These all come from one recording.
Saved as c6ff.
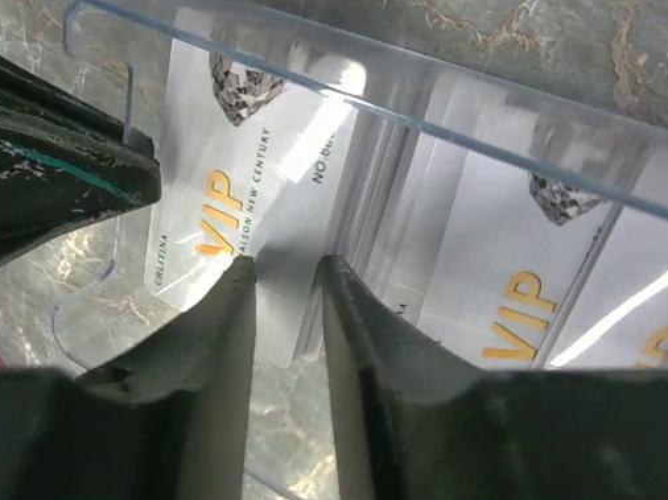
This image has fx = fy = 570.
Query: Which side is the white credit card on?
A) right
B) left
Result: A
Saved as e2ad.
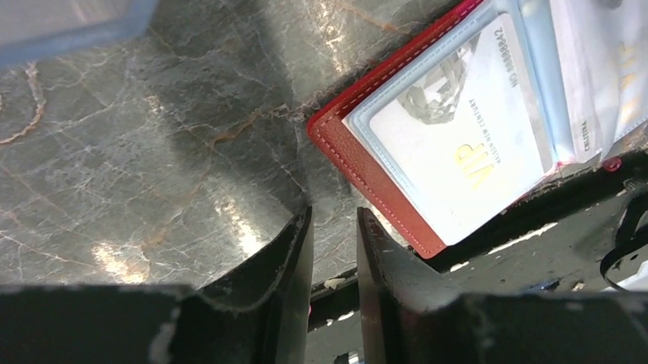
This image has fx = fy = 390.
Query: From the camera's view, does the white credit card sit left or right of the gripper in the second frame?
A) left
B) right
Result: B
